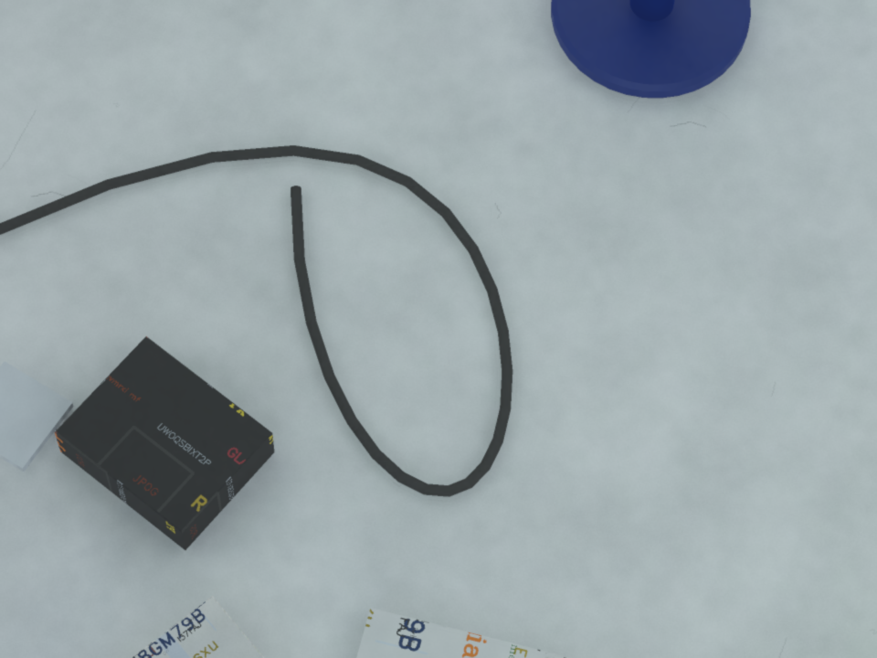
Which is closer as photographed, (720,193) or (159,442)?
(159,442)

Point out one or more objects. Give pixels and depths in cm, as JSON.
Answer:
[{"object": "box", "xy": [165, 442], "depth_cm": 136.5}]

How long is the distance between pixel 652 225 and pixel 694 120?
0.252ft

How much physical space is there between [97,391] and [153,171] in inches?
6.14

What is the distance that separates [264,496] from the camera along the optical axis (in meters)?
1.385

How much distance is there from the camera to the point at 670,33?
4.932ft

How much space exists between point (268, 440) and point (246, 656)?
126 mm

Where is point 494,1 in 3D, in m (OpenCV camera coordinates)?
(0.035, -0.202, 1.527)

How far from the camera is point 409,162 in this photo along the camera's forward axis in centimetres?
147.7

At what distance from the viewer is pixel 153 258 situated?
4.746 feet

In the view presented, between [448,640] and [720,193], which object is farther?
[720,193]

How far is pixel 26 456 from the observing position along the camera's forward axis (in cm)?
138.6

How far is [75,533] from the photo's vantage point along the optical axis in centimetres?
137.3

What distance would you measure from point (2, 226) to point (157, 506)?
211 millimetres

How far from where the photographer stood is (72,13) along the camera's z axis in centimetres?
151.7

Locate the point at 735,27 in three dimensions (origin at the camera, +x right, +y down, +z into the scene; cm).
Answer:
(18.1, -18.3, 150.6)

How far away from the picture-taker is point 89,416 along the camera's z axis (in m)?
1.371
